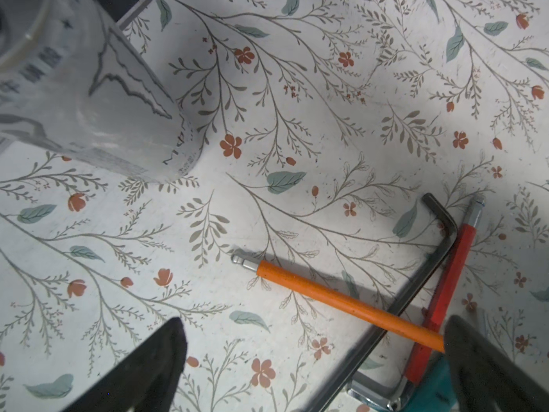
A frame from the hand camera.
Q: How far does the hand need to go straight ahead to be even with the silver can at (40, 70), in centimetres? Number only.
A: 1.7
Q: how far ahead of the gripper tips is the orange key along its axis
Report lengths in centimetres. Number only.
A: 7.8
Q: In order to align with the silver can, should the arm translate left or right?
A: left
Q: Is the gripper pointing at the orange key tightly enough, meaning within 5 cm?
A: nope
